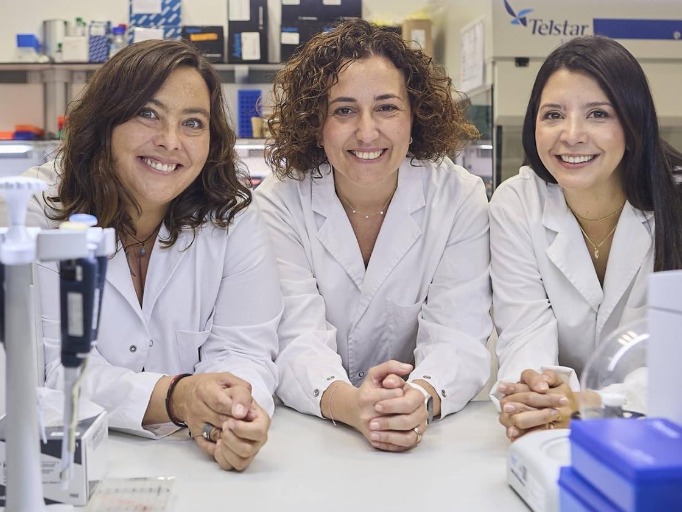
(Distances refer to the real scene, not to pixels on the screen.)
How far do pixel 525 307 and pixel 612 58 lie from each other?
0.58m

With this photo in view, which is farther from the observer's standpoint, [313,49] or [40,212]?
[313,49]

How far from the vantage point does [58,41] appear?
4.05m

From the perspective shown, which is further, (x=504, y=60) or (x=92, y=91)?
(x=504, y=60)

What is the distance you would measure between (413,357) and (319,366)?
452 mm

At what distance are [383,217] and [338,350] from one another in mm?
375

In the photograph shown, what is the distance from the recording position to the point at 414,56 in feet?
5.92

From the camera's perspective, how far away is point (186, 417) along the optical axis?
125cm

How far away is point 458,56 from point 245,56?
122cm

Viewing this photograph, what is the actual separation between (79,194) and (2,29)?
3.51 meters

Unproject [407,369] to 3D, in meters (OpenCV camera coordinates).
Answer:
(0.13, 0.21, 1.33)

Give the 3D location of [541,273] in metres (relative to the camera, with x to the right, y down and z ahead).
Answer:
(0.48, 0.04, 1.68)

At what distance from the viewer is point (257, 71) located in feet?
13.9

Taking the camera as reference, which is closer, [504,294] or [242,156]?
[504,294]

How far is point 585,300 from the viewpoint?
1.64 m

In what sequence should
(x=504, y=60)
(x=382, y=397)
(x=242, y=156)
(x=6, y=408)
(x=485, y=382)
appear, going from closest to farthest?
(x=6, y=408) < (x=382, y=397) < (x=485, y=382) < (x=504, y=60) < (x=242, y=156)

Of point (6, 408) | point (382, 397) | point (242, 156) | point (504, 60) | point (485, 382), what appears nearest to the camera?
point (6, 408)

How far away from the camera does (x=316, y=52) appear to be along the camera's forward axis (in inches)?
70.3

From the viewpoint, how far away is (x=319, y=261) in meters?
1.80

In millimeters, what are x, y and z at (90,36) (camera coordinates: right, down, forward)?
(-1437, -1256, 4024)

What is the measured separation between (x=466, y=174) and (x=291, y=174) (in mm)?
474

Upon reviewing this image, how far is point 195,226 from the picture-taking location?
1548mm

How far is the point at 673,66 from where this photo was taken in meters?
3.22
